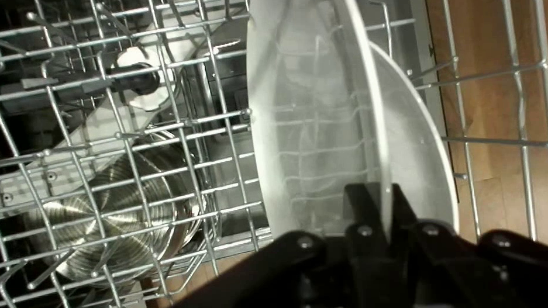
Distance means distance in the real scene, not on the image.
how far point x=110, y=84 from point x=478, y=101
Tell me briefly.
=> Point x=110, y=84 and point x=478, y=101 sit about 94.0 cm from each other.
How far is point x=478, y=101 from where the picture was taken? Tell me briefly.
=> Measured from the camera, point x=478, y=101 is 104.3 cm away.
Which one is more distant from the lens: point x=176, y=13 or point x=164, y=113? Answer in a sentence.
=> Between point x=176, y=13 and point x=164, y=113, the object deeper in the scene is point x=164, y=113.
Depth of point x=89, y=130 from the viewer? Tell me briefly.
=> Measured from the camera, point x=89, y=130 is 40.6 cm away.
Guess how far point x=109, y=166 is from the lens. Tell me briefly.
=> Point x=109, y=166 is at a depth of 42.1 cm.
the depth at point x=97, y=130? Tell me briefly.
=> Point x=97, y=130 lies at roughly 40.7 cm from the camera.
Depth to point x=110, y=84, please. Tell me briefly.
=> Measured from the camera, point x=110, y=84 is 35.5 cm away.
